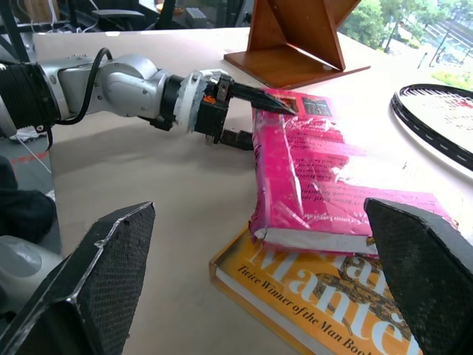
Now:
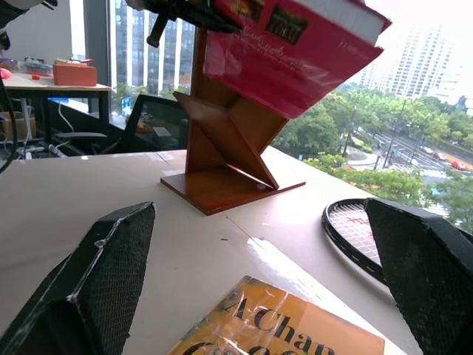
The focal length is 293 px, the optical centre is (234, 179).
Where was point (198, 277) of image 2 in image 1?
hidden
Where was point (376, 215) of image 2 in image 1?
on the gripper
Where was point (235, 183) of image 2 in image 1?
[298, 64]
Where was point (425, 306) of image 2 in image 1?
on the gripper
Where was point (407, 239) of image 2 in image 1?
on the gripper
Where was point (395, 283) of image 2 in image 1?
on the gripper
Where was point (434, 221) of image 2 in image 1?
on the gripper
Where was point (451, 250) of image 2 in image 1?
on the gripper
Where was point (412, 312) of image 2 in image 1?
on the gripper
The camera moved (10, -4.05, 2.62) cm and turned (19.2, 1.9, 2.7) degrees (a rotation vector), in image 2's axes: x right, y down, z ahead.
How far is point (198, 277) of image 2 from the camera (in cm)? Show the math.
Same point in image 1: hidden, so can't triangulate
Depth ≈ 34.7 cm
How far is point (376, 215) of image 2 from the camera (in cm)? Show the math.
Same point in image 1: it moves with the camera, so can't triangulate
Depth ≈ 9.4 cm
